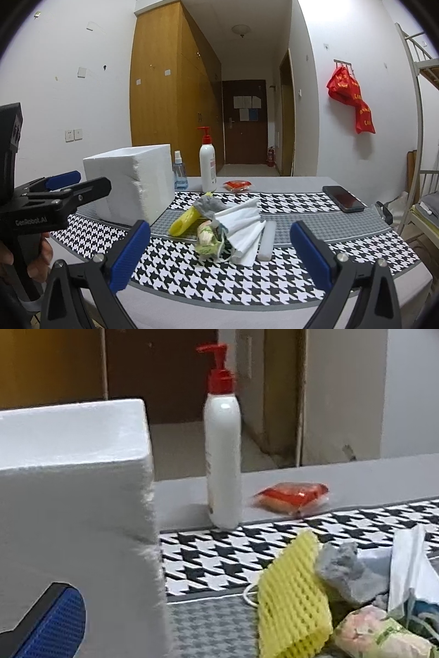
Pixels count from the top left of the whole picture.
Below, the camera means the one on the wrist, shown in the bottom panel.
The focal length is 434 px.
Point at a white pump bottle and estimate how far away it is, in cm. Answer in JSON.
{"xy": [222, 455], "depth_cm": 44.8}
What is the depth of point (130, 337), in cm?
365.2
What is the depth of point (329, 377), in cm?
197.2
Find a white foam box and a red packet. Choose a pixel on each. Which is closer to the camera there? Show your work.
White foam box: pixel (18, 542), depth ≈ 19.8 cm
Red packet: pixel (292, 497), depth ≈ 50.9 cm
Depths: 19.8 < 50.9
Closer: white foam box
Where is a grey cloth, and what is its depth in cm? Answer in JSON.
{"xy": [349, 568], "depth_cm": 28.3}
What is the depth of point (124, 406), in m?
0.333
